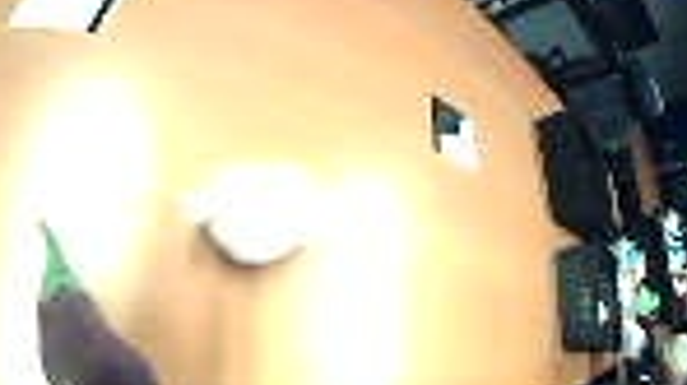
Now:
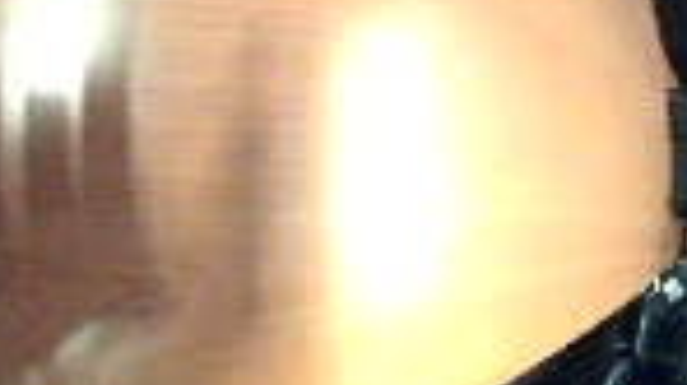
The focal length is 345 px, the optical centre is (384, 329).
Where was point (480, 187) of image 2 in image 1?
[347, 376]
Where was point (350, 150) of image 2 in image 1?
[281, 370]
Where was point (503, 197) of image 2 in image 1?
[363, 378]
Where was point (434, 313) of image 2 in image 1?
out of view
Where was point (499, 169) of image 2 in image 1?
[359, 365]
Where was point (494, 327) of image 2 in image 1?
out of view
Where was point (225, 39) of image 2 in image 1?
[235, 331]
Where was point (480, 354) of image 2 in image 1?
out of view
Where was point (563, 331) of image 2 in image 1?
out of view
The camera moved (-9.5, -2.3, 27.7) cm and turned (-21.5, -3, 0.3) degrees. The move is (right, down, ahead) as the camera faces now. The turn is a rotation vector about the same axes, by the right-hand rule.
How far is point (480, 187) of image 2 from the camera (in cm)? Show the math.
In image 1: (347, 376)
Lens distortion: too large to triangulate
Estimated depth ≈ 22.6 cm
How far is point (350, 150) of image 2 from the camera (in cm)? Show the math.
In image 1: (281, 370)
Lens distortion: too large to triangulate
Estimated depth ≈ 16.2 cm
